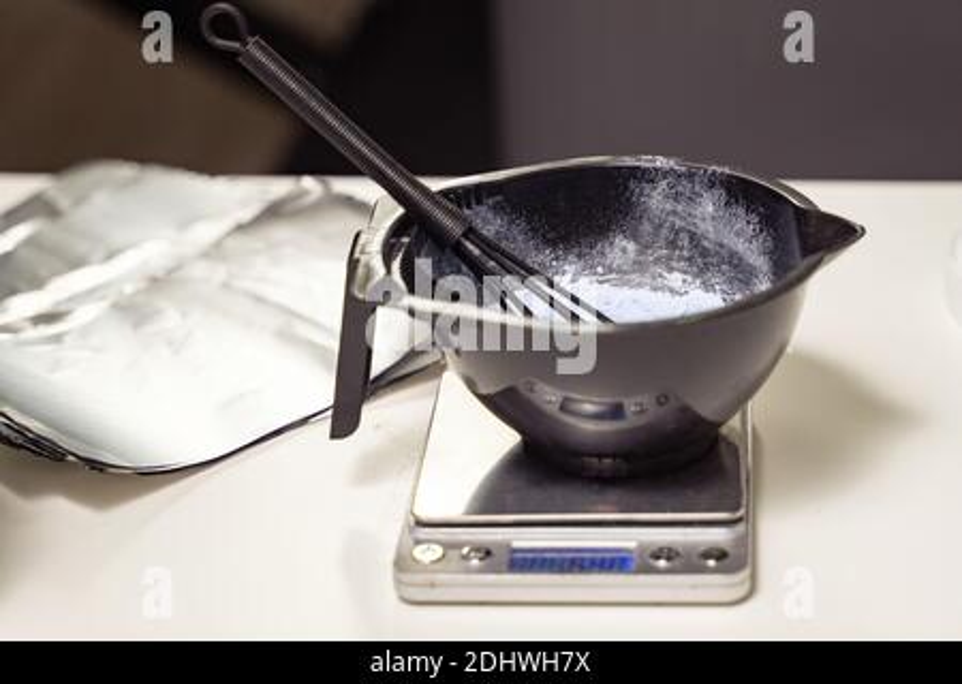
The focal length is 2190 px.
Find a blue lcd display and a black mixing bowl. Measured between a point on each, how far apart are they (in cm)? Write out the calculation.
Blue lcd display: at (571, 561), depth ≈ 67.8 cm
Black mixing bowl: at (653, 340), depth ≈ 65.5 cm
Offset across the image ≈ 7.2 cm
Depth offset = 67.8 - 65.5 = 2.3 cm
Distance = sqrt(offset across the image^2 + depth offset^2) = sqrt(7.2^2 + 2.3^2) = 7.6 cm
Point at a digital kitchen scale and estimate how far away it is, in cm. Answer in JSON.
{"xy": [569, 522], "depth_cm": 68.7}
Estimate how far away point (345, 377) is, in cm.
71.6
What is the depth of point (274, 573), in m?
0.696
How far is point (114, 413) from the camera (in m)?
0.768
